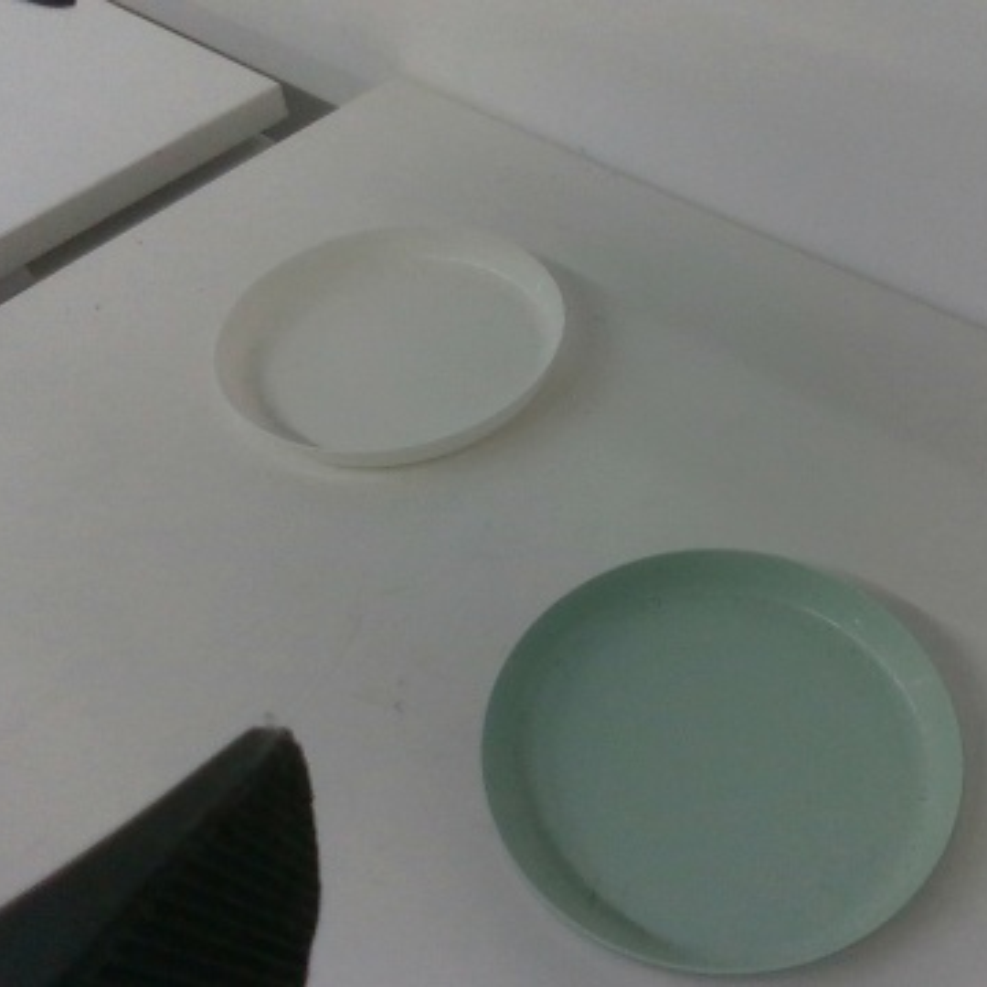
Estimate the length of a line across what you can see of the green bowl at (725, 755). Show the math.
True size ≈ 18.7 cm
Opposite edges: (483, 762), (963, 762)
Size in pixels = 963 - 483 = 480 px
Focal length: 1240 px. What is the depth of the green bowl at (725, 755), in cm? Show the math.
Distance = focal length × true size / size in pixels = 1240 × 18.7 / 480 = 48.3 cm
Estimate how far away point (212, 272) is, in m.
0.727
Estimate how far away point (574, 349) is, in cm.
67.1
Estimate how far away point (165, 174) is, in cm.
84.1
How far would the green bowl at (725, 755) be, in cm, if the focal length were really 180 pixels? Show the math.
Distance = focal length × true size / size in pixels = 180 × 18.7 / 480 = 7.0 cm
